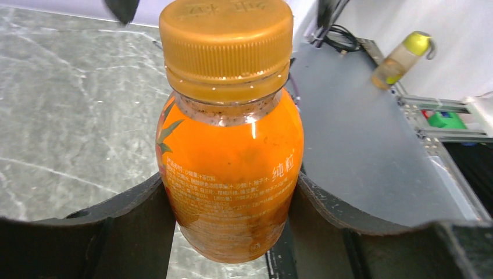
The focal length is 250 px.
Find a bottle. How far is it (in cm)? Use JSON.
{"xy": [230, 133], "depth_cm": 8.1}
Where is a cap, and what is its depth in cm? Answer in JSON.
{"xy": [227, 37], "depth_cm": 6.2}
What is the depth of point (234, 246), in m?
0.048
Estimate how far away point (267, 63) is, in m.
0.068
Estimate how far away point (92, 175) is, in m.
0.405
